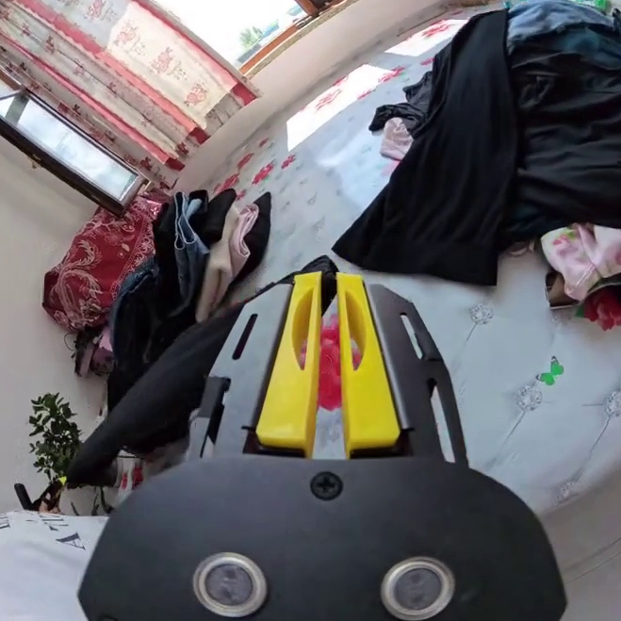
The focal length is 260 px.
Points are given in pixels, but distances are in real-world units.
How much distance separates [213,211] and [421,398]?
2.550ft

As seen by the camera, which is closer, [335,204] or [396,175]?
[396,175]

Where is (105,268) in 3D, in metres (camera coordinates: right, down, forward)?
(-1.163, -0.209, 1.228)

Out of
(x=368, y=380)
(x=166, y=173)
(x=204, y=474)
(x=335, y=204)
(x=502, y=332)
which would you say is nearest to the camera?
(x=204, y=474)

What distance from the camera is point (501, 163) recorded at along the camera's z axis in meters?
0.311

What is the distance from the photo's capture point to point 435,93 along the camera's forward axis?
0.448 meters

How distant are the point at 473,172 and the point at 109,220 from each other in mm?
1874

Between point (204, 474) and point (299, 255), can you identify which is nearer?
point (204, 474)

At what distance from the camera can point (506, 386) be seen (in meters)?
0.278

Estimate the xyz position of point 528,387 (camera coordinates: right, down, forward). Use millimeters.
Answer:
(270, 104, 259)

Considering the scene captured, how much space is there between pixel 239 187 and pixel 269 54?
2.881 ft

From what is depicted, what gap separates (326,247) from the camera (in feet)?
2.021

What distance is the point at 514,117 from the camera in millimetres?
271

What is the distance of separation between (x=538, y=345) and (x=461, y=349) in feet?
0.358

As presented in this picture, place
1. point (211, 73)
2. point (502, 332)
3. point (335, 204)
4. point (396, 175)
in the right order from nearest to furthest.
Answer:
point (502, 332), point (396, 175), point (335, 204), point (211, 73)

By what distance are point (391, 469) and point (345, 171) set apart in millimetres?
790

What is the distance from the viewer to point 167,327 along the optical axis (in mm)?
832

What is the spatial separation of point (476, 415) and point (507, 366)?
0.075m

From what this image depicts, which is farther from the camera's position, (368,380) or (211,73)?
(211,73)

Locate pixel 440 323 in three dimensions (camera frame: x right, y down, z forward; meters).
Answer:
(0.195, 0.023, 0.372)

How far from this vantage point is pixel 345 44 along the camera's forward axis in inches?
42.60

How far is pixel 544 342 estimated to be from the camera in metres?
0.263

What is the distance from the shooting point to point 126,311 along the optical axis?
0.752 metres
